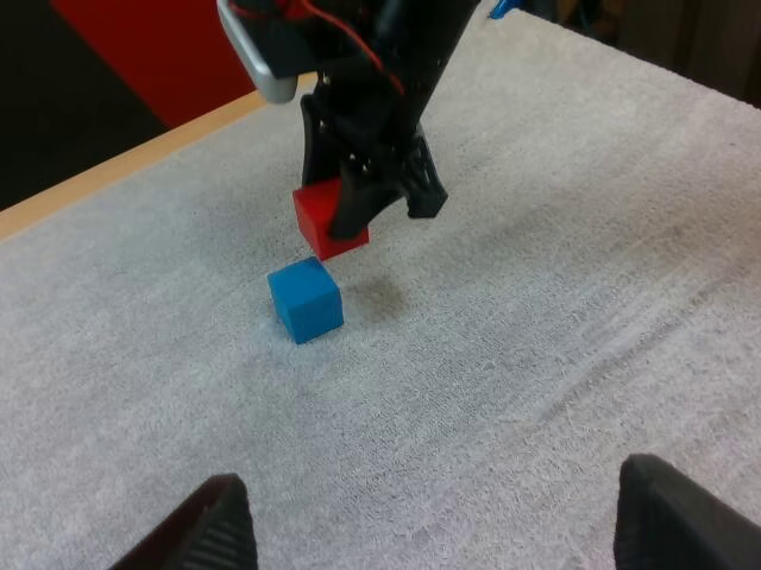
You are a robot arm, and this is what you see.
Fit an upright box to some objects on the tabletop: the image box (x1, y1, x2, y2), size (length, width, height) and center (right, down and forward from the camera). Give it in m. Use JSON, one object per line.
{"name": "blue cube", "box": [268, 256, 344, 344], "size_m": [0.043, 0.037, 0.041], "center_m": [-0.052, 0.015, 0.505]}

